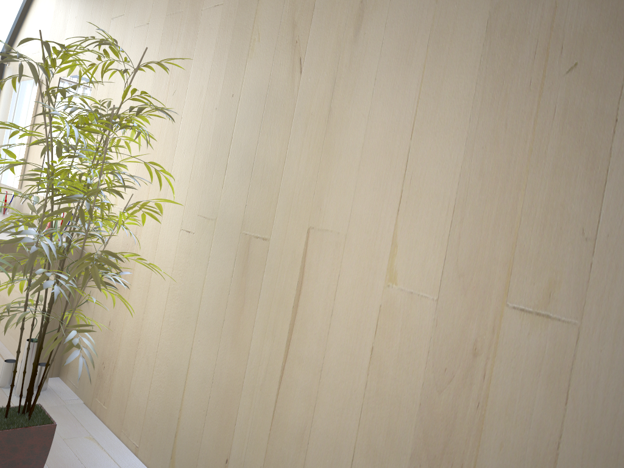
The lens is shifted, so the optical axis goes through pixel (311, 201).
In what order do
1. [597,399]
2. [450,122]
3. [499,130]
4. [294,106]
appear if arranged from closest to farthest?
[597,399], [499,130], [450,122], [294,106]

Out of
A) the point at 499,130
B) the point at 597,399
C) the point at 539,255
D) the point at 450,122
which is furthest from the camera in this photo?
the point at 450,122

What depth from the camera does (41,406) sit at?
214 centimetres

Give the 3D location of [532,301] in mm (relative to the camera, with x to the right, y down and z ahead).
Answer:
(523, 236, 1278)

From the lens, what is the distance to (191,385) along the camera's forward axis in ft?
7.23

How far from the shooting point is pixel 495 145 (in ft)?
4.61

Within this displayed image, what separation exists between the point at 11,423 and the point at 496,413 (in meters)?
1.70

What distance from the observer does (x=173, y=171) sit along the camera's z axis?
8.39 ft

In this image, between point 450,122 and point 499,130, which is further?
point 450,122

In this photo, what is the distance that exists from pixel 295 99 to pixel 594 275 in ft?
3.90

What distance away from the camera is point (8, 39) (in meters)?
4.92

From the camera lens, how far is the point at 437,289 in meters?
1.46

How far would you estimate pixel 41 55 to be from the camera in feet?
14.1

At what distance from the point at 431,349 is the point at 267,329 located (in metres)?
0.68

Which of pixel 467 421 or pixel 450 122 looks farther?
pixel 450 122

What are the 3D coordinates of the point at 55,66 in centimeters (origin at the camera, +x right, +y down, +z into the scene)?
(-85, -44, 178)

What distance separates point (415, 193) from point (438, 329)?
0.39m

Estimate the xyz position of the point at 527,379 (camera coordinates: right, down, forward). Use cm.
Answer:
(50, 42, 126)

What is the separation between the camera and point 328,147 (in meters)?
1.84

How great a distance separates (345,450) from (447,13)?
1323 millimetres

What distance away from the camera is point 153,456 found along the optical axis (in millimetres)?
2327

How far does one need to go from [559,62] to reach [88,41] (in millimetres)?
3201

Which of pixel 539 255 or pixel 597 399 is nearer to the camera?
pixel 597 399
